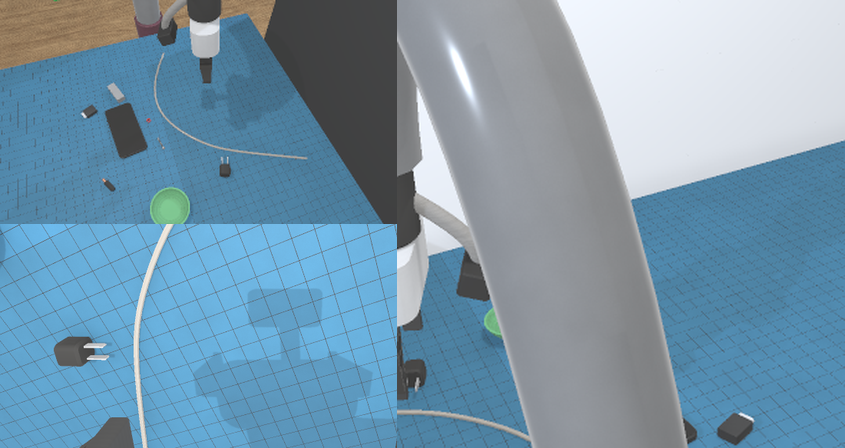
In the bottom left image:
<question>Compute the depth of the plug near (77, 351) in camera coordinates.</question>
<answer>About 26.8 cm</answer>
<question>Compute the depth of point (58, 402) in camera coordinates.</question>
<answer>About 33.7 cm</answer>
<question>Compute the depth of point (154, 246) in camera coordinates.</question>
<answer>About 23.1 cm</answer>
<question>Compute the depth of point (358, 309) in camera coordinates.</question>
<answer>About 20.8 cm</answer>
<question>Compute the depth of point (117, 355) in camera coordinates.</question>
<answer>About 29.0 cm</answer>
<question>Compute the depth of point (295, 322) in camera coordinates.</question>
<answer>About 22.7 cm</answer>
